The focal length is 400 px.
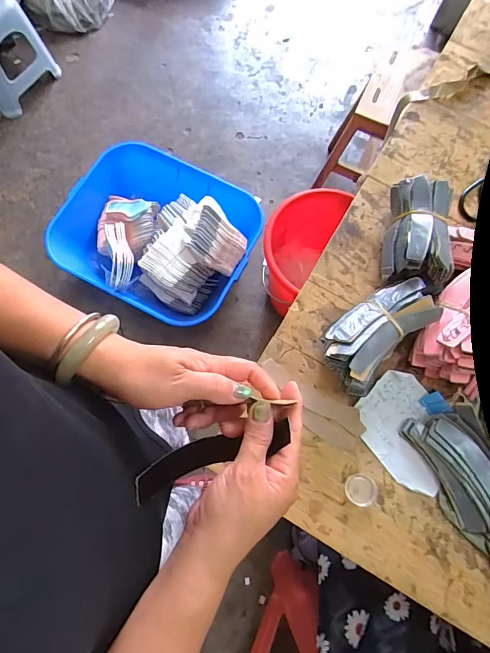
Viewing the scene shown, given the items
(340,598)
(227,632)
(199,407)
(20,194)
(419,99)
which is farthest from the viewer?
(20,194)

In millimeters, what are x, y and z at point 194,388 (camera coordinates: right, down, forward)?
(-40, 48, 316)

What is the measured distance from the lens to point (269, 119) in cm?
161.8

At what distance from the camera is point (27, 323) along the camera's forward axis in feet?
1.038

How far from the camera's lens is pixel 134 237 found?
130.4 centimetres

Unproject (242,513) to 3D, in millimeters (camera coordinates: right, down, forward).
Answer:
(-2, 136, 294)

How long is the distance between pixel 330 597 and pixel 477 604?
0.815ft

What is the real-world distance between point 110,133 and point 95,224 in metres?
0.483

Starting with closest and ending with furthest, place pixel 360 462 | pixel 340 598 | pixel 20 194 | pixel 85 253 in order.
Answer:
pixel 360 462 → pixel 340 598 → pixel 85 253 → pixel 20 194

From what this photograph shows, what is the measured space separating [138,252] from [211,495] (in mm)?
1119

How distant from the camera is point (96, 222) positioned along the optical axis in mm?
1353

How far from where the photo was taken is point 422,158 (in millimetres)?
792

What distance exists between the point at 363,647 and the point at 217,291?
961mm

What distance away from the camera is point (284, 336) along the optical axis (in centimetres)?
67.9

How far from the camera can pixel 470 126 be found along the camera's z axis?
81.8cm

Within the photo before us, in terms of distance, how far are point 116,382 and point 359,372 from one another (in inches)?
14.95

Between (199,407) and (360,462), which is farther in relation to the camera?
(360,462)

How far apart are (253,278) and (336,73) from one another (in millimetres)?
999

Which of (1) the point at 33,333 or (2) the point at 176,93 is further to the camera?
(2) the point at 176,93

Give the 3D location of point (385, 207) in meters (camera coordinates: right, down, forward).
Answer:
(0.262, -0.221, 0.755)

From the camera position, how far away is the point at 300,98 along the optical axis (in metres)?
1.658

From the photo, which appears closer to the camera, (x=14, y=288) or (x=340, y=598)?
(x=14, y=288)

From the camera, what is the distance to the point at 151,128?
1.551 meters
